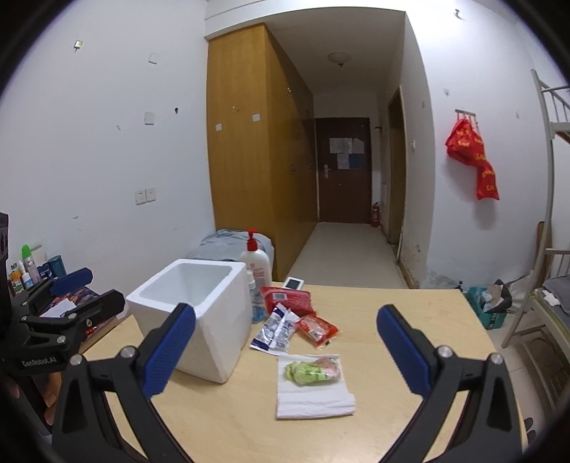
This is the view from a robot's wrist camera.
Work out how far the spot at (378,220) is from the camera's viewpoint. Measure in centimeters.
378.1 centimeters.
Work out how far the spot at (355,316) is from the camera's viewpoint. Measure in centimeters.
48.3 centimeters.
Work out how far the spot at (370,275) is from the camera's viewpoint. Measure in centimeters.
218.1 centimeters.
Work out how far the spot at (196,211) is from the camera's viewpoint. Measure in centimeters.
170.8 centimeters.
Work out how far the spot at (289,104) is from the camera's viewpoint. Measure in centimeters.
210.6 centimeters.
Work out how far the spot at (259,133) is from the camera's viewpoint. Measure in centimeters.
159.9 centimeters.
